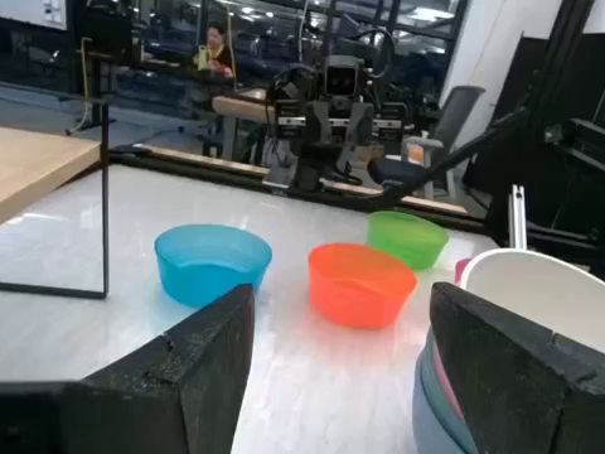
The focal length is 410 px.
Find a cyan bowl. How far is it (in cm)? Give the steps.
Pixel: (209, 262)
Edge pixels: (158, 272), (271, 252)
Size in the image = √((271 − 158)² + (272 − 252)²) = 115 px
Real size ≈ 11.4 cm
Depth = focal length × real size ÷ size in the image = 410 × 11.4 ÷ 115 = 40.6 cm
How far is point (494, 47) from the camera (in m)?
3.760
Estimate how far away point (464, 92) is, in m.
2.350
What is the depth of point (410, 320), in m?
0.445
